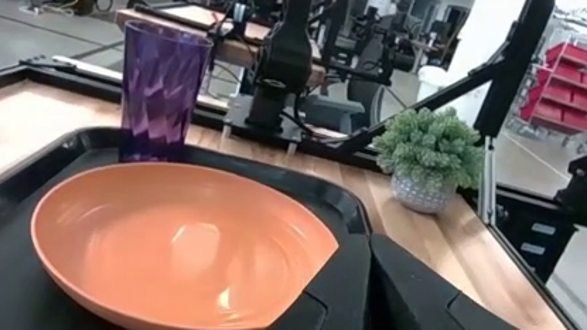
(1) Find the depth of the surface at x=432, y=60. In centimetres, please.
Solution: 465.5 centimetres
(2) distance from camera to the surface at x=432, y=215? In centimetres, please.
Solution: 65.4 centimetres
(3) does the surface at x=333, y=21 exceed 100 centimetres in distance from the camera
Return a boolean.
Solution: True
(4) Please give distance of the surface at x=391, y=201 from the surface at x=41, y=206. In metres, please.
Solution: 0.449 metres
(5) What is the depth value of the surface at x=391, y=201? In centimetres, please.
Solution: 66.5 centimetres
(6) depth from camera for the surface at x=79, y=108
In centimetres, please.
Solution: 68.4 centimetres
